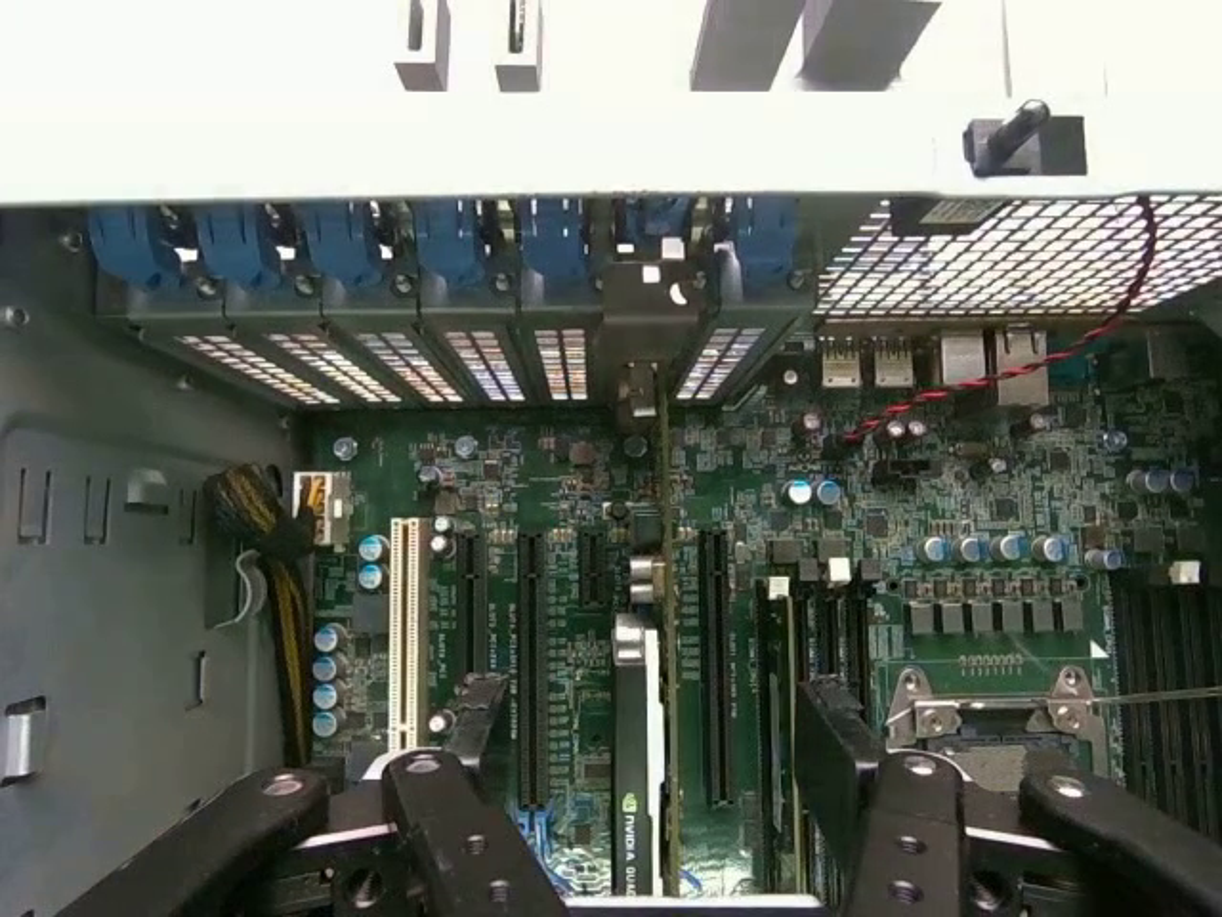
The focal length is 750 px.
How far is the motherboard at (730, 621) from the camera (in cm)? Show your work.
Actual size ≈ 27.5 cm
Edge pixels: (316, 627), (1112, 617)
Size in pixels = √((1112 − 316)² + (627 − 617)²) = 796 px
Distance from the camera = focal length × actual size / size in pixels = 750 × 27.5 / 796 = 25.9 cm
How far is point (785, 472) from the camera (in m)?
0.26
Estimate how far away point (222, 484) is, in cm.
19.1
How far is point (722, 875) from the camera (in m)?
0.25
